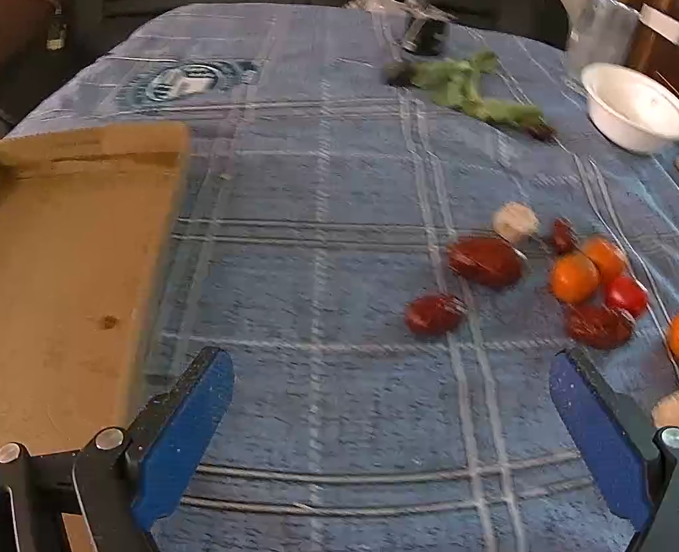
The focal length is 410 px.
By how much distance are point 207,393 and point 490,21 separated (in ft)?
4.64

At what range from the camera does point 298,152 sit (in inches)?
12.11

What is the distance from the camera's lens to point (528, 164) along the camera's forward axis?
0.32m

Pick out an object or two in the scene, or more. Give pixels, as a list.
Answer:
- empty cardboard tray (20, 292)

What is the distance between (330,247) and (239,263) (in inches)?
2.22

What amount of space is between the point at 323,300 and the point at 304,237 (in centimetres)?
4.8

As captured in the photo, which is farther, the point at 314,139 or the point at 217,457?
the point at 314,139

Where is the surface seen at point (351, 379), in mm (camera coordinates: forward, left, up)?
(196, -5, -50)

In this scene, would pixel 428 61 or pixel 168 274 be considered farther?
pixel 428 61

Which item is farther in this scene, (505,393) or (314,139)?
(314,139)

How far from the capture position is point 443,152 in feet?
1.05

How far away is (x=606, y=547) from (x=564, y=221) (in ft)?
0.72

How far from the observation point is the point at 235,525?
146 mm

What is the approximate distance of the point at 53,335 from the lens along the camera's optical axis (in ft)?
0.62

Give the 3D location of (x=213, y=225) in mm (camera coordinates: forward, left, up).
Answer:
(256, 82, 31)

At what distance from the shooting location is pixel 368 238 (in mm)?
257

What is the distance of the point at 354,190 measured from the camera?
28.5cm

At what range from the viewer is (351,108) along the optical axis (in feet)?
1.17
